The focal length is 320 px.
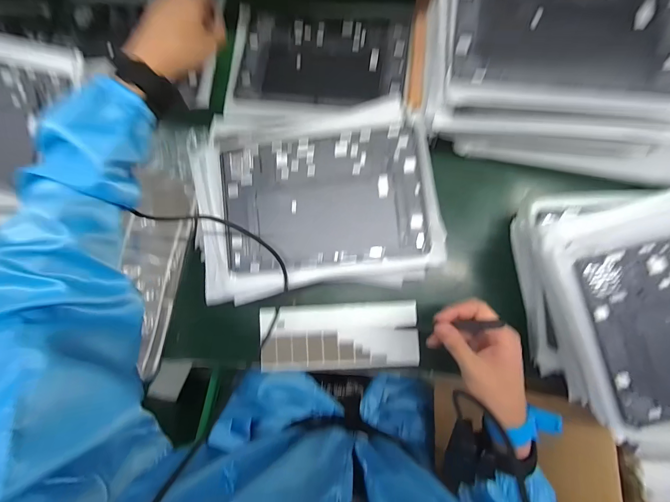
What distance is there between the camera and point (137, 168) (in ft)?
1.60

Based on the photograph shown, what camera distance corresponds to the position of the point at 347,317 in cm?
45.5

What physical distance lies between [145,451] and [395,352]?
0.980 ft

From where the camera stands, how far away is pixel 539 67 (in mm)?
372

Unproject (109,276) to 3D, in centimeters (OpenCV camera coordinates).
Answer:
(-22.3, 2.5, 32.1)

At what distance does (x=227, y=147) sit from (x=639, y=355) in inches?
20.21

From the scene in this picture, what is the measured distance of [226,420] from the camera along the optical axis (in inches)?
20.87

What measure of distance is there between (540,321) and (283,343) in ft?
1.08

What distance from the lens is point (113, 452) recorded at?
265 mm

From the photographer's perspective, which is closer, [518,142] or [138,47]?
[138,47]

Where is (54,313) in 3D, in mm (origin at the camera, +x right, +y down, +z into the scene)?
(-232, 52, 269)

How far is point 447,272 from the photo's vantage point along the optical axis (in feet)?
1.48

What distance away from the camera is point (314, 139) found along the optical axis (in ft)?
1.38

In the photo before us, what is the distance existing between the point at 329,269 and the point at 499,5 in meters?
0.36

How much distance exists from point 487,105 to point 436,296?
248 mm

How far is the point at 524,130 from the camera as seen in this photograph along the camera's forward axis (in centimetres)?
40.3

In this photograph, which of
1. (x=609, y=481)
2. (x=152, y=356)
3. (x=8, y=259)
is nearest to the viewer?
(x=8, y=259)

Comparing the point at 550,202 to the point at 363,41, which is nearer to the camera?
the point at 550,202

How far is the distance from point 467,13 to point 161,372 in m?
1.02

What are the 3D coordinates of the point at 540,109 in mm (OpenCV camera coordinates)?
(238, -164, 375)

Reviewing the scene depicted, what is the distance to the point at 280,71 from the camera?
504 millimetres

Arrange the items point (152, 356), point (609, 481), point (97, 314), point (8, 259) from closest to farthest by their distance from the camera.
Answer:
point (8, 259) → point (97, 314) → point (609, 481) → point (152, 356)

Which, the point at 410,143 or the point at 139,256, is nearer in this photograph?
the point at 410,143
